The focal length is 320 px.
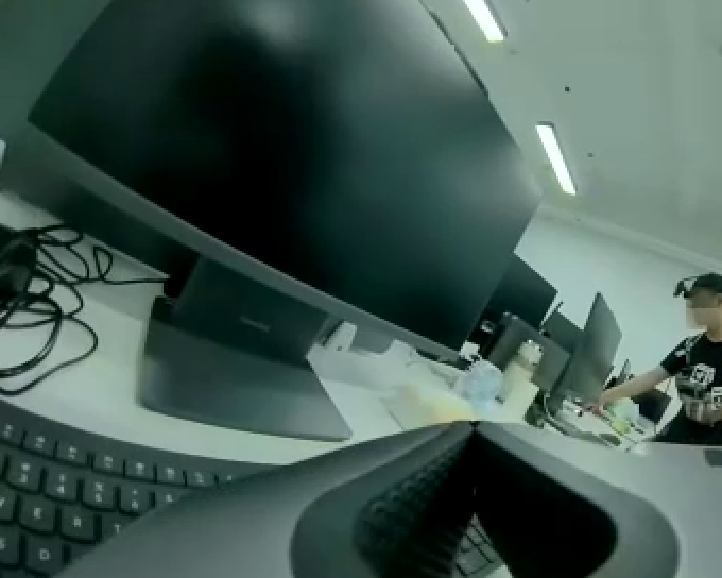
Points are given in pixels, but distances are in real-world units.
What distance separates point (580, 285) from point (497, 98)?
274.7cm

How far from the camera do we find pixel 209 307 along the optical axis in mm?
353

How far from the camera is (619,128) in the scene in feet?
7.84

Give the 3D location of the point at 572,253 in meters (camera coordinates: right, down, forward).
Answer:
(2.964, -0.480, 3.854)

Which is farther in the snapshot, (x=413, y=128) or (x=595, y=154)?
(x=595, y=154)

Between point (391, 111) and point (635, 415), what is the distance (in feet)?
10.28

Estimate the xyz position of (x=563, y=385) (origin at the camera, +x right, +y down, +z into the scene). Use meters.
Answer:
(0.542, 0.285, 0.751)

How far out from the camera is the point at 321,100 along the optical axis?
25.9 cm

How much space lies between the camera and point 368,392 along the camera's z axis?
0.50 metres

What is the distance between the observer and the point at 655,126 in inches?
79.40

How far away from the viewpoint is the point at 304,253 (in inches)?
11.92

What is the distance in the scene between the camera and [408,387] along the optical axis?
1.511ft

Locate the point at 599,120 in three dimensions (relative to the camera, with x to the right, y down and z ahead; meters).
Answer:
(2.441, -1.843, 2.485)

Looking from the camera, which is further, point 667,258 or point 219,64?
point 667,258

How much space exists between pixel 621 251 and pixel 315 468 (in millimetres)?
4894

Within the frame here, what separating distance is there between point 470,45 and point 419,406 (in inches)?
146.58

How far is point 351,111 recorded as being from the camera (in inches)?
10.75

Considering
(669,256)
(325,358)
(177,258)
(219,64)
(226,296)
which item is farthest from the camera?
(669,256)

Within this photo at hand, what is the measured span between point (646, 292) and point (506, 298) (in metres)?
3.63

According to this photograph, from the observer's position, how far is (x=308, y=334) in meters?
0.42

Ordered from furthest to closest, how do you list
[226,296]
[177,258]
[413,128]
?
[177,258], [226,296], [413,128]

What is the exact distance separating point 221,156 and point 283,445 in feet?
0.80

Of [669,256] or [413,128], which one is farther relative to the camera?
[669,256]
